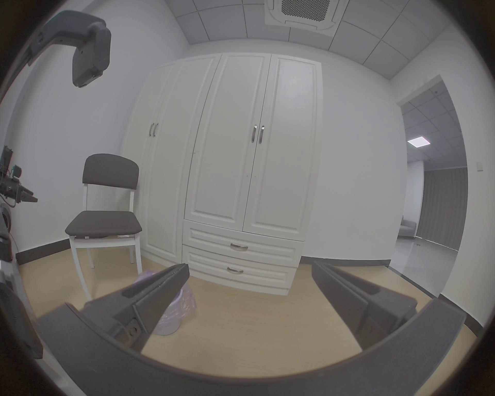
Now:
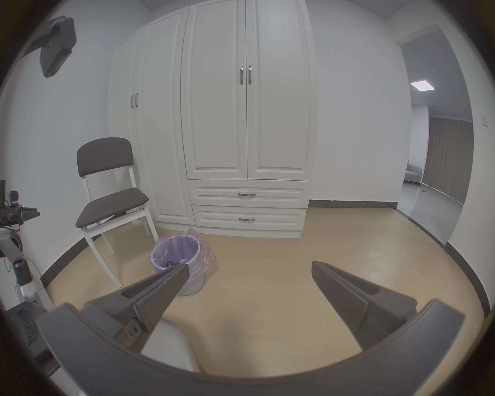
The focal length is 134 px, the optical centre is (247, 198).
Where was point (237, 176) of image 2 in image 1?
[232, 226]
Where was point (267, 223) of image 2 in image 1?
[255, 277]
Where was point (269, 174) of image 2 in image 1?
[264, 230]
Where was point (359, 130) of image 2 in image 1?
[355, 191]
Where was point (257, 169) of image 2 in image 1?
[253, 224]
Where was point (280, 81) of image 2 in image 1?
[287, 145]
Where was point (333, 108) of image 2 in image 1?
[333, 170]
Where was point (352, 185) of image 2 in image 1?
[345, 244]
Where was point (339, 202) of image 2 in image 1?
[331, 260]
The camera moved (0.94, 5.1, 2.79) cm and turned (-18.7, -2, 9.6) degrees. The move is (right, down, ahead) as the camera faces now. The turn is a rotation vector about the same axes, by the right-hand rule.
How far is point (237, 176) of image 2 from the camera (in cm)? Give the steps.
Same point in image 1: (232, 226)
Lens distortion: small
Without the rotation = (232, 226) rotated by (18.7, 2, -9.6) degrees = (238, 184)
Parallax in y = 184 − 176 = 8 px, too small to triangulate
Estimated depth ≈ 80.2 cm
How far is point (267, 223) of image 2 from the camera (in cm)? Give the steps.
Same point in image 1: (255, 277)
Lens distortion: too large to triangulate
Estimated depth ≈ 91.4 cm
